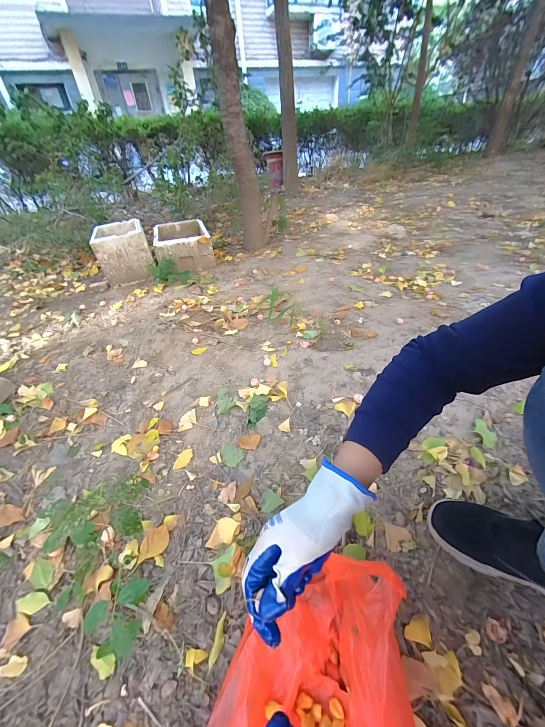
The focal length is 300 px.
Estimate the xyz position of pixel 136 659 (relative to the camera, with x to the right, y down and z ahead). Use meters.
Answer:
(-0.183, 0.399, 0.401)

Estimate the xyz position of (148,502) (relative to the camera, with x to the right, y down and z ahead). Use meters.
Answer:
(-0.243, 0.272, 0.582)

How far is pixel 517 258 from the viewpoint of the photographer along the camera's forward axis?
4.863ft

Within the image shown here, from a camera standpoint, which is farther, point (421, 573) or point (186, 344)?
point (186, 344)

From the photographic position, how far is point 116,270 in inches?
56.78

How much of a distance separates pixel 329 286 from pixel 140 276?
92.4 centimetres

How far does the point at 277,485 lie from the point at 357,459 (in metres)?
0.297

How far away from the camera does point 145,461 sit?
2.152 ft

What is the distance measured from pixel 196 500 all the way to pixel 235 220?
2.339 meters

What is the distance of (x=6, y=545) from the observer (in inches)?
21.15

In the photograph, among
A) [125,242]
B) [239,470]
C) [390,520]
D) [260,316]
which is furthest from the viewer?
[125,242]

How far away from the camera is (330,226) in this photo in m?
2.141

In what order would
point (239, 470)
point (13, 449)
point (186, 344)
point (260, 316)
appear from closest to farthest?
point (239, 470) < point (13, 449) < point (186, 344) < point (260, 316)

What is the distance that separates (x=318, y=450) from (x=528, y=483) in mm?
396

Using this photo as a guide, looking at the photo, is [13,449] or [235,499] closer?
[235,499]

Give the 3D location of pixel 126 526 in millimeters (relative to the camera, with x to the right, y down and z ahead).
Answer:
(-168, 188, 344)

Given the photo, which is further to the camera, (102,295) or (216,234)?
(216,234)

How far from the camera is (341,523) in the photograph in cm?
29.1

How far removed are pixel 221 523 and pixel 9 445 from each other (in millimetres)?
577

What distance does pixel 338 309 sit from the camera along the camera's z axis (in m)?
1.166

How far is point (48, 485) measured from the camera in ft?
2.058

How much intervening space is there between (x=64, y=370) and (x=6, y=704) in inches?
30.85

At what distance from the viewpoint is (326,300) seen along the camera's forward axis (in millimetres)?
1241
